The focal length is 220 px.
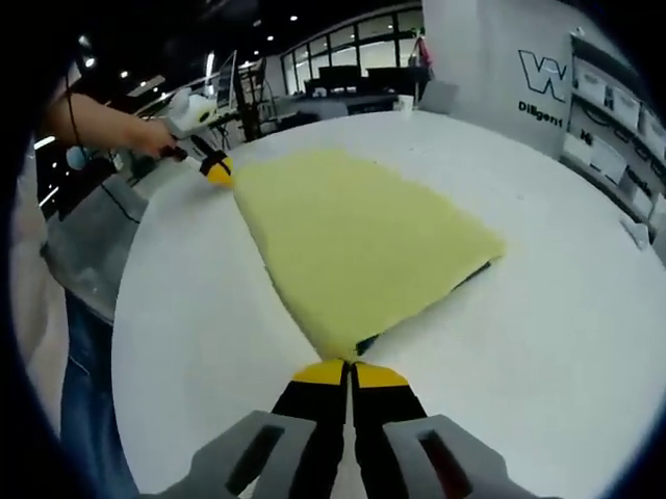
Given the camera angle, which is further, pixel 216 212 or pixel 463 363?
pixel 216 212

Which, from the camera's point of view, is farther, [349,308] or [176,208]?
[176,208]

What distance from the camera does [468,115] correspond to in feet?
5.647

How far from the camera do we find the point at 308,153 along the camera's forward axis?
41.3cm

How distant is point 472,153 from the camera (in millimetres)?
399

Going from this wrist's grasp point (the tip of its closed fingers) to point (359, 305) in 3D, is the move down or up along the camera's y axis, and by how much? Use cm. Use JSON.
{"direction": "up", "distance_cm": 2.4}

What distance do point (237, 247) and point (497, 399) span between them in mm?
275

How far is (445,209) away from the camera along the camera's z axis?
232 mm

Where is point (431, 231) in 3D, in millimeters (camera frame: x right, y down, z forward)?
(84, -29, 203)

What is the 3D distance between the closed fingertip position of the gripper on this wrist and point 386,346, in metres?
0.020

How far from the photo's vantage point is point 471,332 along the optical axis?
137 mm

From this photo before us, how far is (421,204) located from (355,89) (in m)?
2.869

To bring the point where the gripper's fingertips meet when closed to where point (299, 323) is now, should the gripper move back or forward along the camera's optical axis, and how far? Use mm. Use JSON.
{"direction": "forward", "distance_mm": 28}

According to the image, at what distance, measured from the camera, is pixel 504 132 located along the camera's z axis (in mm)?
1600

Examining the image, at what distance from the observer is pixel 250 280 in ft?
0.622

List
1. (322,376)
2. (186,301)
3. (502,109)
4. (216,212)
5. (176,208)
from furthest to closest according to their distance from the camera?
(502,109)
(176,208)
(216,212)
(186,301)
(322,376)

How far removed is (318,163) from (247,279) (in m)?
0.257

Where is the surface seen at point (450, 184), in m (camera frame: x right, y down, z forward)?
(0.156, -0.113, 0.288)

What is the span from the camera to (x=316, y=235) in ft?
0.705

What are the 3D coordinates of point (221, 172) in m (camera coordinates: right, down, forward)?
(-0.210, -0.150, 0.310)

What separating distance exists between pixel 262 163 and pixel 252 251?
28.0 cm

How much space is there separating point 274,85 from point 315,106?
424.6 centimetres

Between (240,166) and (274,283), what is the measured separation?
0.375m

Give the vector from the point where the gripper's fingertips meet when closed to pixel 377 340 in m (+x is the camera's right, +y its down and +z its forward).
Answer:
(0.011, 0.000, 0.016)

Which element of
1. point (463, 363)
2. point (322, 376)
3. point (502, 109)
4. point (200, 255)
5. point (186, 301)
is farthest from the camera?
point (502, 109)

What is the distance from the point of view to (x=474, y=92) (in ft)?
4.915

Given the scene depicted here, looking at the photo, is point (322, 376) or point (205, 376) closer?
point (322, 376)
